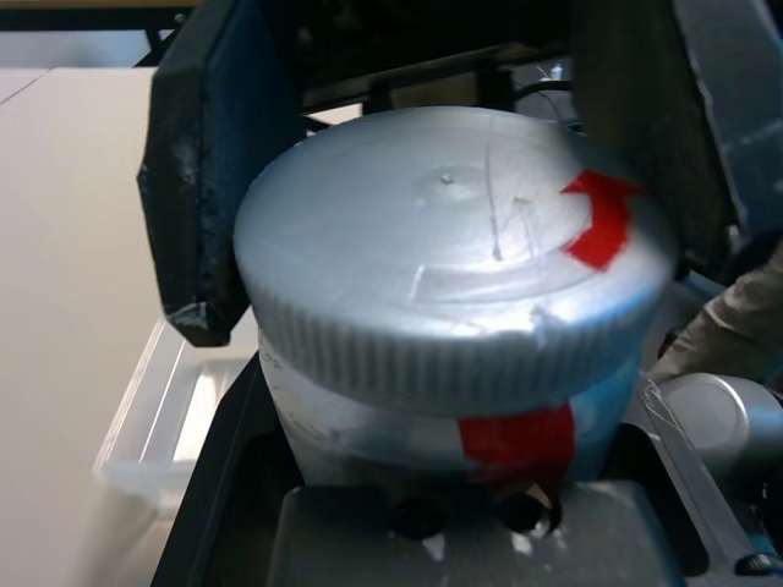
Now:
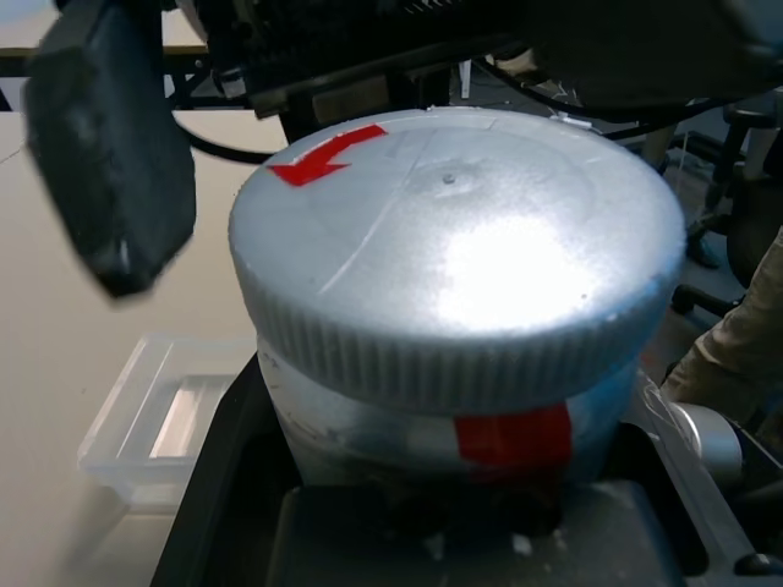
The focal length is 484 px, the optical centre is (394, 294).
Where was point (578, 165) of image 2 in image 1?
moved
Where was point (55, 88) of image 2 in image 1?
moved
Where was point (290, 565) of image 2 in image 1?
on the gripper
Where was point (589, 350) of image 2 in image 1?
on the gripper
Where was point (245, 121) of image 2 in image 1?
hidden
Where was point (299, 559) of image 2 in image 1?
on the gripper
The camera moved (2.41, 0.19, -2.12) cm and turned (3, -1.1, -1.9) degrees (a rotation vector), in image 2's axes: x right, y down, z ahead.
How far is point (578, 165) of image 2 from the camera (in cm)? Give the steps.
Match in image 1: it moved, so can't triangulate
Depth: about 7.4 cm
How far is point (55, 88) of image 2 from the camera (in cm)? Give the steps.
Match in image 1: it moved, so can't triangulate
Depth: about 7.5 cm
